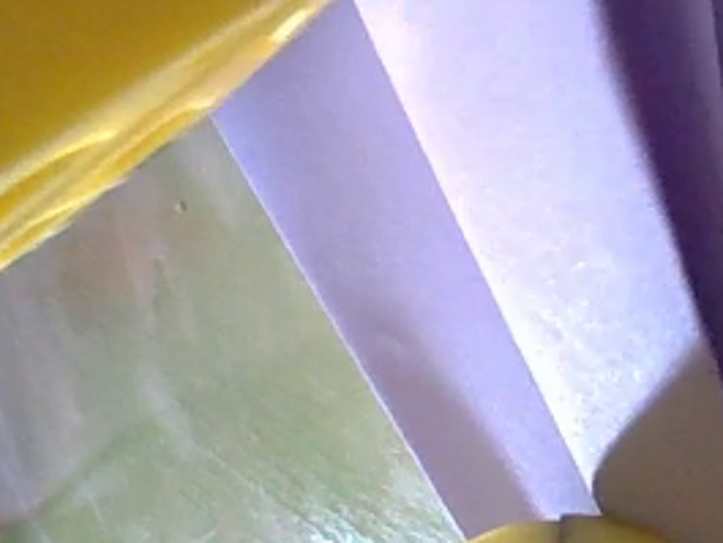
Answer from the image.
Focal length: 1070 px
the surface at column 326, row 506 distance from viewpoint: 135mm
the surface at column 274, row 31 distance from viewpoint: 70mm
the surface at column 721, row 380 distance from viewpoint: 72mm
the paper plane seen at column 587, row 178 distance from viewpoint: 75mm
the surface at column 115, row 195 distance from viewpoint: 159mm
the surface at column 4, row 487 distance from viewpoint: 271mm
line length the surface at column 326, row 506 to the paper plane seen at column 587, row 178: 72mm
